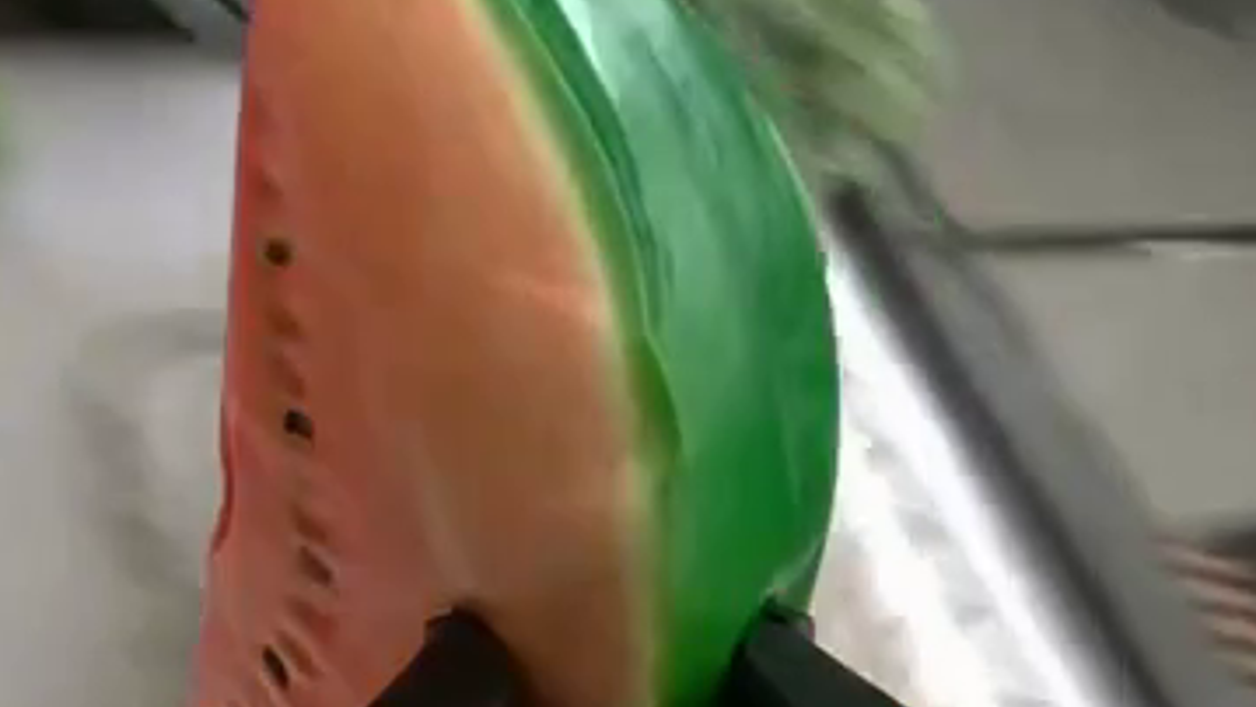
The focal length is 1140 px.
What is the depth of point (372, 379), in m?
0.101
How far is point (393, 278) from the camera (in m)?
0.095
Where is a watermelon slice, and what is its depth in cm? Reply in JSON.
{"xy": [530, 365], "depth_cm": 8.7}
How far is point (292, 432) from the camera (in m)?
0.112
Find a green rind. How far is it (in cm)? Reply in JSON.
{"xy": [662, 134], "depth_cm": 8.7}
